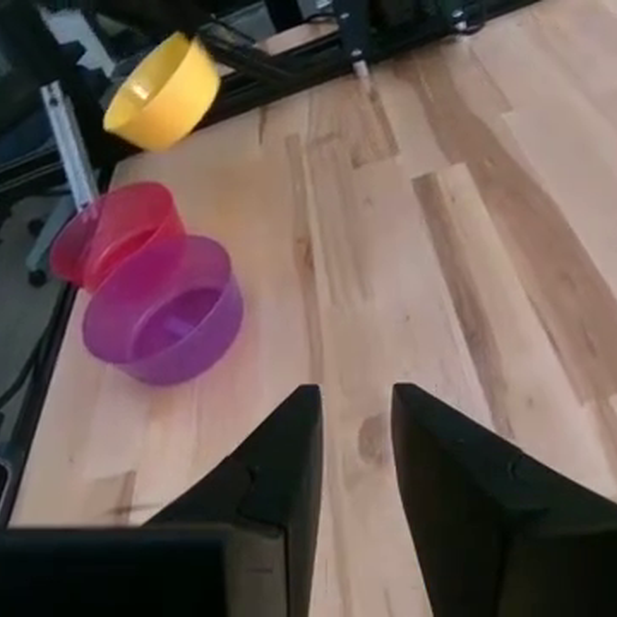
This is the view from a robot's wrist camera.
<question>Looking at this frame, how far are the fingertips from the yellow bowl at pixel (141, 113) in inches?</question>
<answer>16.7 in.</answer>
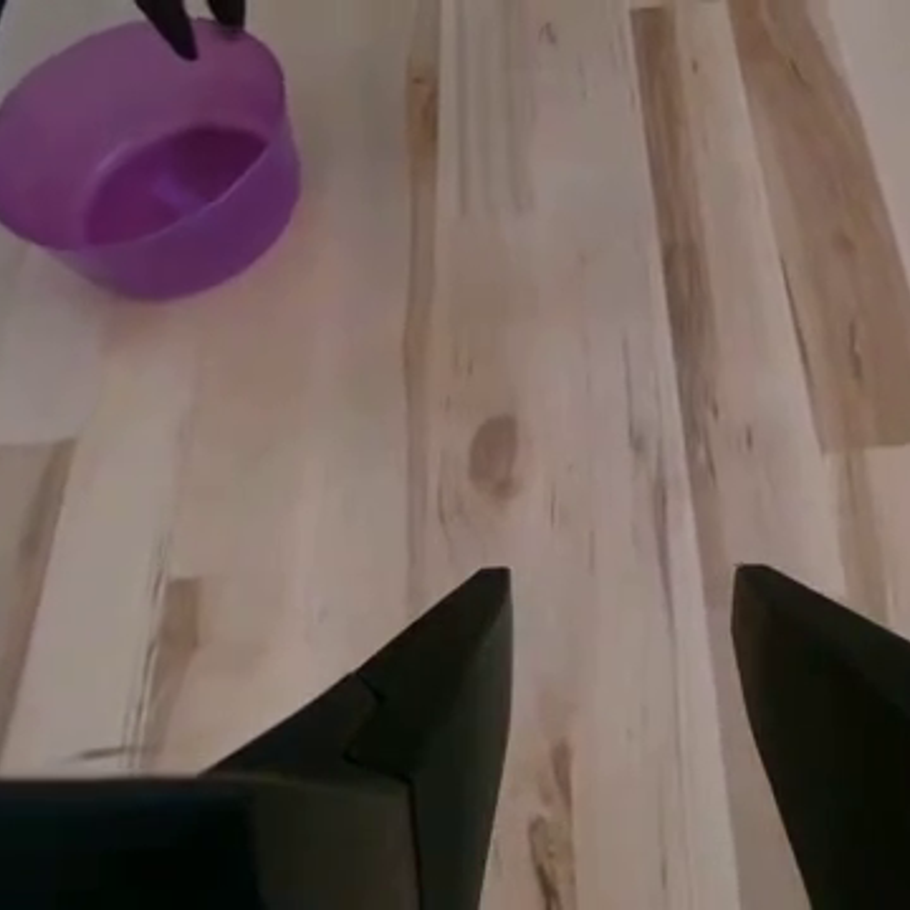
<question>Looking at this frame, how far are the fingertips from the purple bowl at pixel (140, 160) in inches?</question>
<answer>13.9 in.</answer>
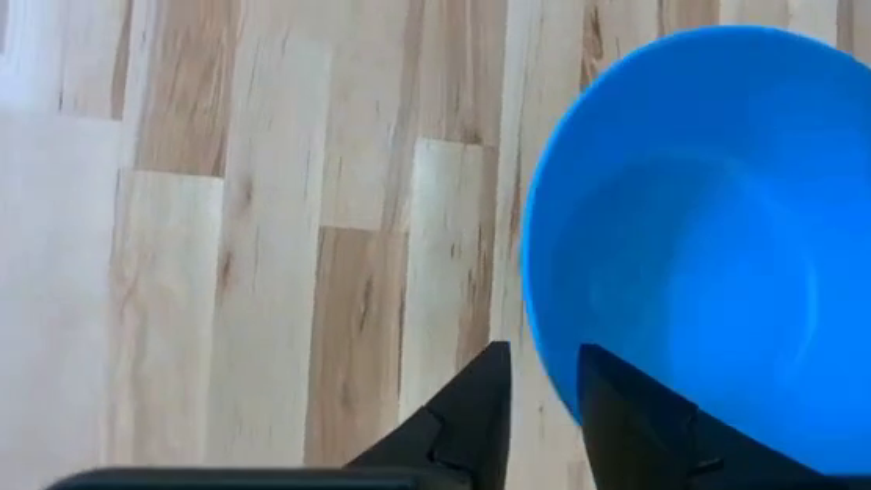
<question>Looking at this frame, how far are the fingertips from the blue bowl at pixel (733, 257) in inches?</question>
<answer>3.0 in.</answer>
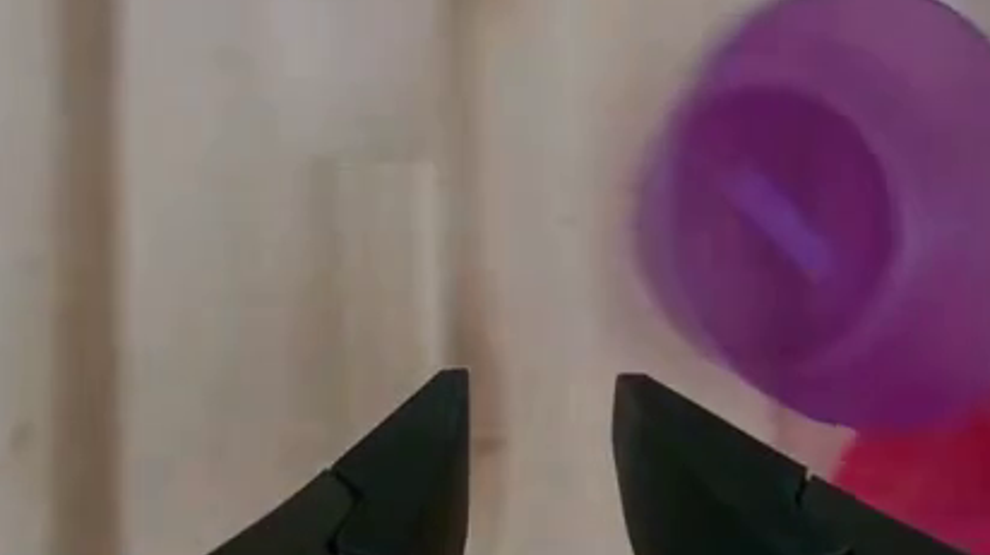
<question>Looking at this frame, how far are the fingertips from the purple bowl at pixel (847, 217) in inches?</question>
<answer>7.4 in.</answer>
